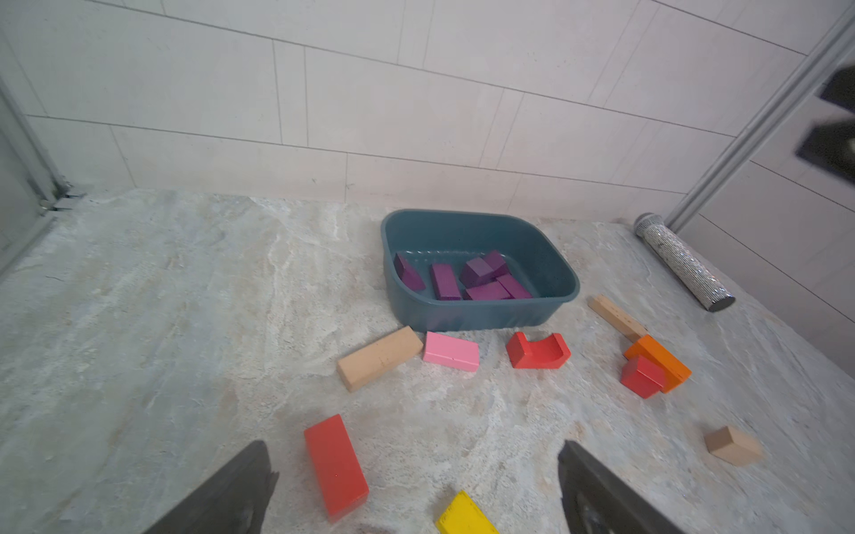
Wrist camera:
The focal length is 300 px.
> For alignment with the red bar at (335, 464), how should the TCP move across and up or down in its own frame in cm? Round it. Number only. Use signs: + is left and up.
(6, -13)
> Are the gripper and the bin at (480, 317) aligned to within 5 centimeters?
No.
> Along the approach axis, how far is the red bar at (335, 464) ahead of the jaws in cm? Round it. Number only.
8
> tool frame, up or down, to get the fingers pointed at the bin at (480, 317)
down
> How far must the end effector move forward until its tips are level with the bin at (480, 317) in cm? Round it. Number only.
21
